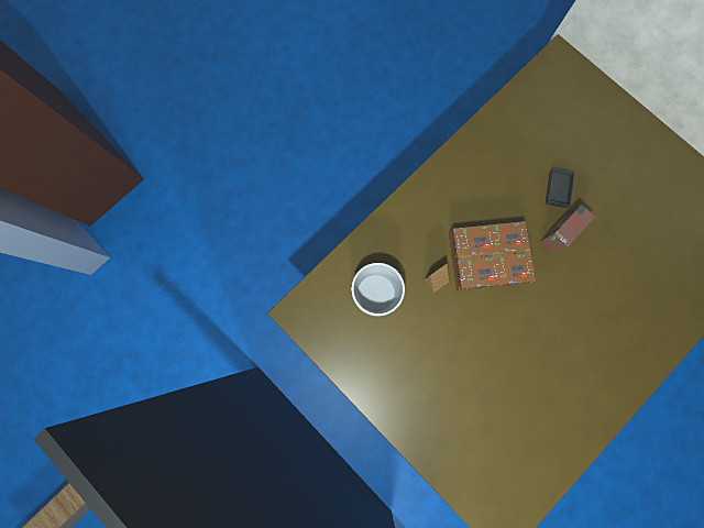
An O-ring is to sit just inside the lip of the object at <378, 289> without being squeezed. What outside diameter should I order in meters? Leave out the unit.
0.11

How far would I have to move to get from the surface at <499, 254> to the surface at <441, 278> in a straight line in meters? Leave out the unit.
0.15

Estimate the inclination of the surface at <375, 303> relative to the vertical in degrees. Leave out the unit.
90

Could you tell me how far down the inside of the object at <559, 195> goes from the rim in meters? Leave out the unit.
0.02

